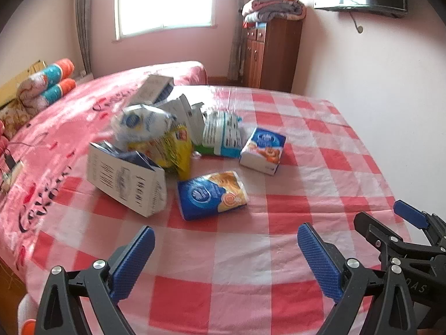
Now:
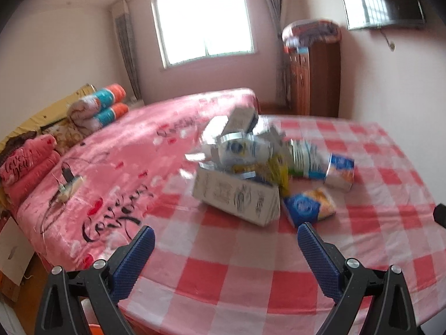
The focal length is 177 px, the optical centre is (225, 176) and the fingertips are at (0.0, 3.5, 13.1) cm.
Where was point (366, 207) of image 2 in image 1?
[295, 198]
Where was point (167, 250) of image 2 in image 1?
[62, 241]
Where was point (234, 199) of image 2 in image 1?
[116, 184]
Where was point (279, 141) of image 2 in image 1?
[188, 112]
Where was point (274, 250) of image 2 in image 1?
[158, 249]
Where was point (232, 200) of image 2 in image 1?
[115, 185]
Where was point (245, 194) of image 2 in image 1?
[125, 178]
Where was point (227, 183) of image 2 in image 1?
[108, 165]
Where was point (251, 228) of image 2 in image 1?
[137, 219]
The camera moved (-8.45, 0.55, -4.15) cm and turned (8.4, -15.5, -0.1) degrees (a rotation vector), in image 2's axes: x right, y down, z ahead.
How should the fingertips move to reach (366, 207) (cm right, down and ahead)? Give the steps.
Match in image 1: (295, 198)
Lens distortion: too large to triangulate
Estimated depth ≈ 21.4 cm
Right of the camera ≈ 22.5 cm
Down from the camera ≈ 4.9 cm
From the fingertips = (right, down, depth) − fingertips = (22.5, 4.9, 21.4) − (0.0, 3.5, 13.1) = (22.5, 1.4, 8.3) cm
Between the fingers? no
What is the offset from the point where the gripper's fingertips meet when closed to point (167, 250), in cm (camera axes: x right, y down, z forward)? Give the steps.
Match in image 1: (62, 241)
Lens distortion: too large to triangulate
Estimated depth ≈ 22.2 cm
Right of the camera ≈ -8.0 cm
Down from the camera ≈ 10.2 cm
From the fingertips = (right, down, depth) − fingertips = (-8.0, 10.2, 22.2) − (0.0, 3.5, 13.1) = (-8.0, 6.7, 9.1) cm
Between the fingers? no
